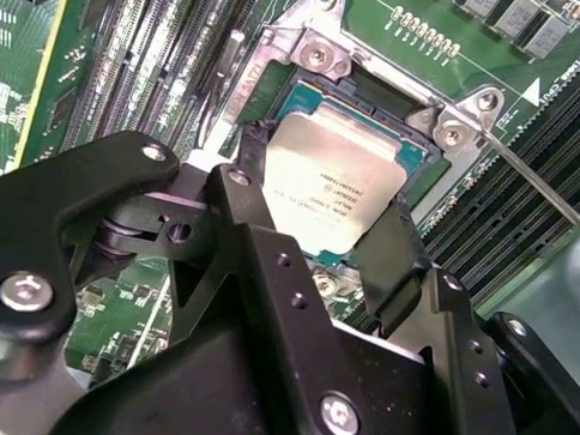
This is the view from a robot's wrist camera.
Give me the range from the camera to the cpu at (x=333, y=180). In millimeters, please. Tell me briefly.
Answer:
Approximately 145 mm.
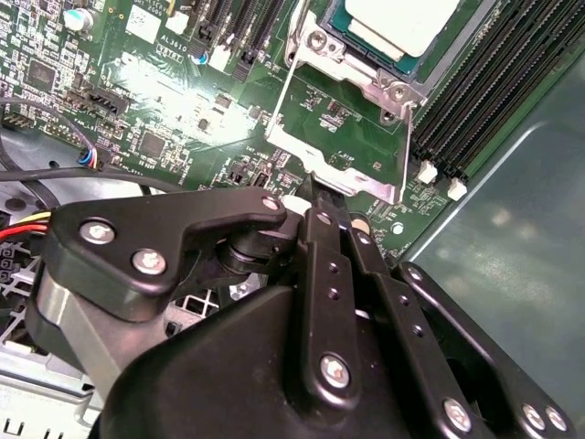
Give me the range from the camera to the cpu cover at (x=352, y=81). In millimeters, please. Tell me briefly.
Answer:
Approximately 173 mm.
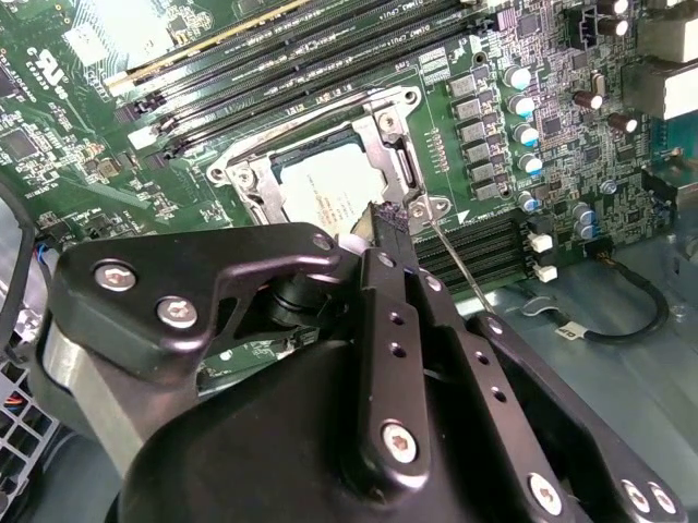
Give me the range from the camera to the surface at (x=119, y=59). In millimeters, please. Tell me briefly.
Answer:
Approximately 172 mm.
